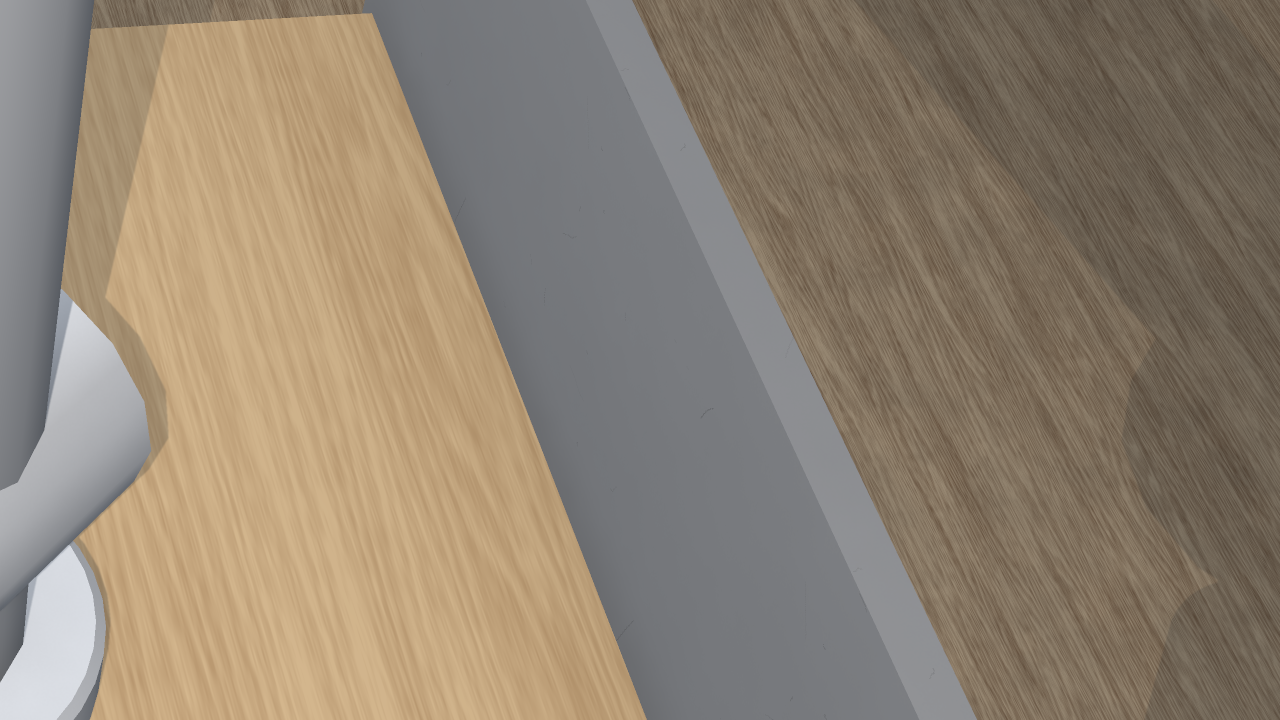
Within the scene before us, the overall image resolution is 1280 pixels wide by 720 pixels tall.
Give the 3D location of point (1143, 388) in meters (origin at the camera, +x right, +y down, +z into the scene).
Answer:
(0.461, 0.026, 2.033)

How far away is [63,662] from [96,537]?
0.289 feet

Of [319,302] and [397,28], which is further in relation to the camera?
[397,28]

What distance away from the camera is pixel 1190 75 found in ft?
7.681

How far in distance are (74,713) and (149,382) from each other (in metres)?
0.186

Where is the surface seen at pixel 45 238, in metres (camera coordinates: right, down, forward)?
(-0.170, -0.035, 0.633)

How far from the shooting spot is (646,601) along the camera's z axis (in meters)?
0.909

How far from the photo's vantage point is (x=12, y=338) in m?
0.656

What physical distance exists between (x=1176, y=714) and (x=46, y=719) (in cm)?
120.1

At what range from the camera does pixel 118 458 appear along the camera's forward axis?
2.507 ft

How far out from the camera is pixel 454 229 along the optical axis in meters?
1.066

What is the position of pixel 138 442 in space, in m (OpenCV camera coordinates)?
(-0.175, 0.029, 0.772)

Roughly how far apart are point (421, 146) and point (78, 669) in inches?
14.13

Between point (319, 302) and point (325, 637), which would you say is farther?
point (319, 302)

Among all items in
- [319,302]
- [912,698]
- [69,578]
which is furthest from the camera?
[319,302]

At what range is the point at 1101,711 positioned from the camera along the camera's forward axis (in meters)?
1.792

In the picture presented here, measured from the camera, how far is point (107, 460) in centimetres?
75.8

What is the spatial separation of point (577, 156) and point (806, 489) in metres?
0.215

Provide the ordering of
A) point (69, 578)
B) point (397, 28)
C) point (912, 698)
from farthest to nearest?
1. point (397, 28)
2. point (69, 578)
3. point (912, 698)

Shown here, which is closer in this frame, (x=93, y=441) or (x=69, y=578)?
(x=93, y=441)

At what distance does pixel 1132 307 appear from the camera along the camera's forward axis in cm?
209.6

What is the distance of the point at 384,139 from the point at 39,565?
1.275 ft

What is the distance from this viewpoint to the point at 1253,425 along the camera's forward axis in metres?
2.040
